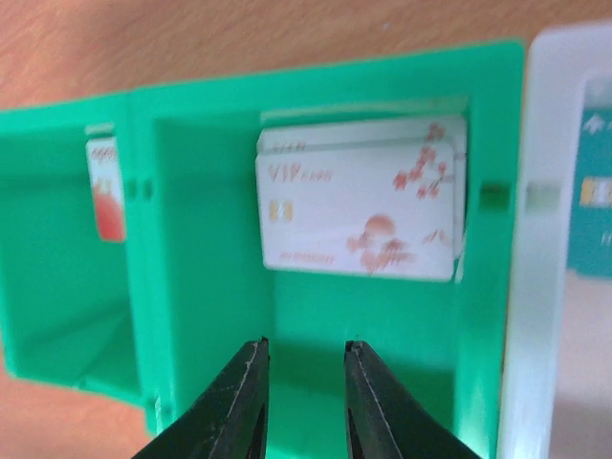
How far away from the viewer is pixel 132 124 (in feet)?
0.431

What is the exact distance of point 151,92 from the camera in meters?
0.125

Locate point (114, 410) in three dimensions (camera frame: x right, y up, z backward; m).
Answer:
(-0.154, -0.150, -0.304)

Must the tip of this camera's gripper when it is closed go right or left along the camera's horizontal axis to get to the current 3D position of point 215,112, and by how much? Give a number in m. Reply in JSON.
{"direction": "left", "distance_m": 0.028}

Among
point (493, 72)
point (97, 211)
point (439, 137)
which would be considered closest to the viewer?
point (493, 72)

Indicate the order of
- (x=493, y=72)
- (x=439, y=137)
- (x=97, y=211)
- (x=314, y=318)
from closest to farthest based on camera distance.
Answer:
(x=493, y=72) → (x=439, y=137) → (x=314, y=318) → (x=97, y=211)

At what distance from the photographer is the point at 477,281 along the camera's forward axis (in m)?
0.093

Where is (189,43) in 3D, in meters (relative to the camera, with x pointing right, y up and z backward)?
(-0.064, 0.103, -0.209)

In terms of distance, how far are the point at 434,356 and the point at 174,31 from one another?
0.729 feet

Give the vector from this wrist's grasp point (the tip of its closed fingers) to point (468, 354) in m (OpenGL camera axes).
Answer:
(0.042, 0.001, 0.000)

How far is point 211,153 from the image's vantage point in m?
0.154

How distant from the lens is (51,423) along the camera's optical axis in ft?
1.153

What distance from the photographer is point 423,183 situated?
5.70 inches

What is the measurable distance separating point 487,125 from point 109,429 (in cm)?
36.1

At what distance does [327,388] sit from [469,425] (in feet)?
0.388

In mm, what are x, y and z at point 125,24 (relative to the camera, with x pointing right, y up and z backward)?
(-108, 124, -227)

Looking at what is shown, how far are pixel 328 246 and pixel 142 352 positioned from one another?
0.288 feet

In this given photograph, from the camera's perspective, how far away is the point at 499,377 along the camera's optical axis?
0.305ft

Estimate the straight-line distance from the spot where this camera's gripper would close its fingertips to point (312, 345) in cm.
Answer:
11.4

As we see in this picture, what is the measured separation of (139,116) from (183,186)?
0.029 metres

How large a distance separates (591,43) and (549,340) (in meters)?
0.065

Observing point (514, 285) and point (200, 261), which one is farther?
point (200, 261)

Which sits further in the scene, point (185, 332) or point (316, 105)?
point (185, 332)

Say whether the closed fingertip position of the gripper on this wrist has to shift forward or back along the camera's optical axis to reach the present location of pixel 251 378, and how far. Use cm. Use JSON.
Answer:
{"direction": "back", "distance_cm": 1.8}

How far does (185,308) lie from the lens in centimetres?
14.6

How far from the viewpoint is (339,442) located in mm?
175

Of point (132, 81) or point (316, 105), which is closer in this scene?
point (316, 105)
